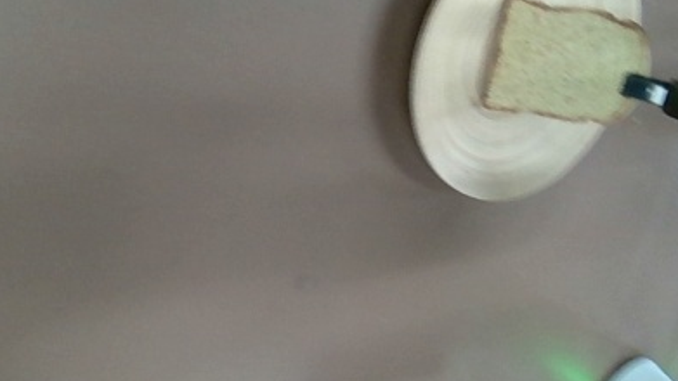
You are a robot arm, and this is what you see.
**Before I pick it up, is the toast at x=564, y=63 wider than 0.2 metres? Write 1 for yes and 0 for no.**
0

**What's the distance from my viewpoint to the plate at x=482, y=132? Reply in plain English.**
The plate at x=482, y=132 sits about 0.722 metres away.

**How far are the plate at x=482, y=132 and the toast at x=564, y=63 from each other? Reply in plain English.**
Estimated: 0.112 metres.

